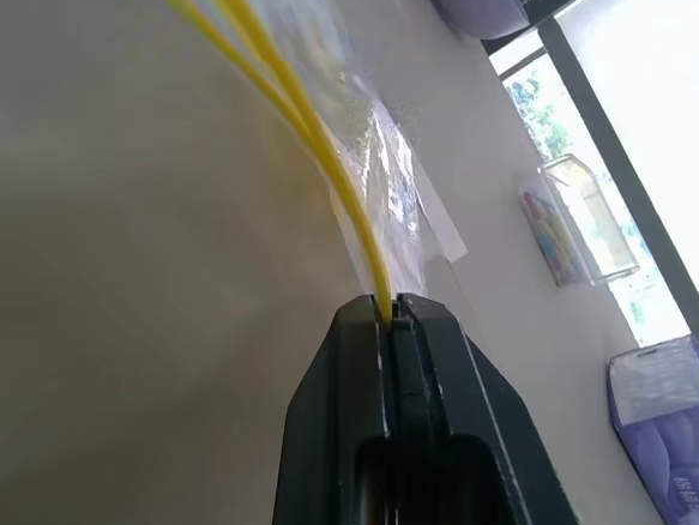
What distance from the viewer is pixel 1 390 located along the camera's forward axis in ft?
0.205

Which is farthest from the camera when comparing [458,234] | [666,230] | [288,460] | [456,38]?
[666,230]

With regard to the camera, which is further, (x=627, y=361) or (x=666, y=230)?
(x=666, y=230)

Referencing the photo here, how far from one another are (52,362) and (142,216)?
3.5 centimetres

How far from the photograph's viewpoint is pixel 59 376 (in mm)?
69

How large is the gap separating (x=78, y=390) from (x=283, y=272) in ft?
0.188

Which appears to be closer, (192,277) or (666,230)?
(192,277)

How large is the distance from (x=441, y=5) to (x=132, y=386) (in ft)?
1.544

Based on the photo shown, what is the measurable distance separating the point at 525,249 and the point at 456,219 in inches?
4.77

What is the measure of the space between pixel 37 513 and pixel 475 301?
19.5 cm

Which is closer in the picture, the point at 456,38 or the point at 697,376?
the point at 697,376

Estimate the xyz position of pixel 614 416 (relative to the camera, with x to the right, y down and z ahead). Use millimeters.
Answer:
(188, 109, 332)

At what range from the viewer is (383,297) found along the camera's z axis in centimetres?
8.9

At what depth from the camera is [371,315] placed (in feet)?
0.262

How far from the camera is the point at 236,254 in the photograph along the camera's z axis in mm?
109

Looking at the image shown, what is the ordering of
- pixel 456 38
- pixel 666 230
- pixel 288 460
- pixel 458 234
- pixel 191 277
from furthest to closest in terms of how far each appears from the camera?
pixel 666 230, pixel 456 38, pixel 458 234, pixel 191 277, pixel 288 460

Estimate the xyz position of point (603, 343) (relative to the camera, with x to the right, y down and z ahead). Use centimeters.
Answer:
(22.6, 7.2, 41.9)

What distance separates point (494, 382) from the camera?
68 millimetres

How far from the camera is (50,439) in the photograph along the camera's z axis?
65mm

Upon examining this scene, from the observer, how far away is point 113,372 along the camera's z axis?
76mm

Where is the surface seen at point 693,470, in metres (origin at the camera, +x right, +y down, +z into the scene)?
(0.227, 0.137, 0.309)

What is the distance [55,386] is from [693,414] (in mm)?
358

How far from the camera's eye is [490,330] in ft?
0.750
